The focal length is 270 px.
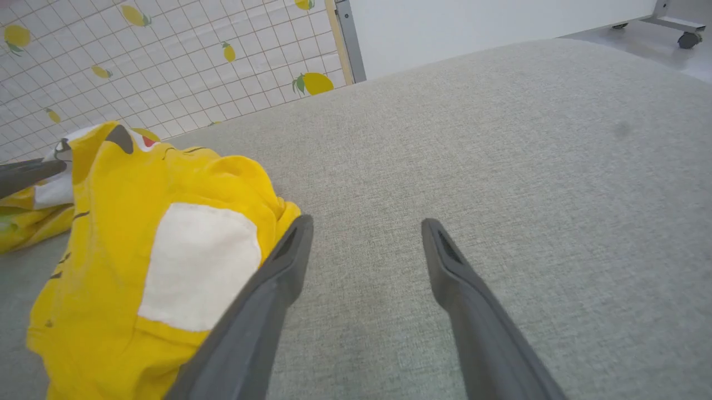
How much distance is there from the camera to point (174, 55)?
71.6 centimetres

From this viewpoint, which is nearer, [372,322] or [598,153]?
[372,322]

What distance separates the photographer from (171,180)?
0.139 m

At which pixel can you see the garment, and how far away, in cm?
(110,233), 11.3 cm

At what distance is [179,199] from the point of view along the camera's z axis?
13.6cm

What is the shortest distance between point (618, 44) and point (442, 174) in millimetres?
1315

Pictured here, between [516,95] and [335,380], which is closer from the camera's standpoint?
[335,380]

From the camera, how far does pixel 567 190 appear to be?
0.509 feet

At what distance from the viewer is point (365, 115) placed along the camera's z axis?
261mm

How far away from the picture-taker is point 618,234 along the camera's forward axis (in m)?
0.130

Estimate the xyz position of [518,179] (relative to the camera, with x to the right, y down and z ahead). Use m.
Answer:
(0.100, -0.012, 0.167)

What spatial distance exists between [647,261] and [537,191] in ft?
0.189

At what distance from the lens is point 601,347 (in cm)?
9.8

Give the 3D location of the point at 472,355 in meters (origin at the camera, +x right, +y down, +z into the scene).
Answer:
(0.027, 0.036, 0.063)

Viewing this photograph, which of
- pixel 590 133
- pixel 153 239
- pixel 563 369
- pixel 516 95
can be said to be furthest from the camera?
pixel 516 95

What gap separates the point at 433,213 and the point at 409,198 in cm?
1.9

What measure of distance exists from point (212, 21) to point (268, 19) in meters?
0.141

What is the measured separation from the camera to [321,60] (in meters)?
0.770
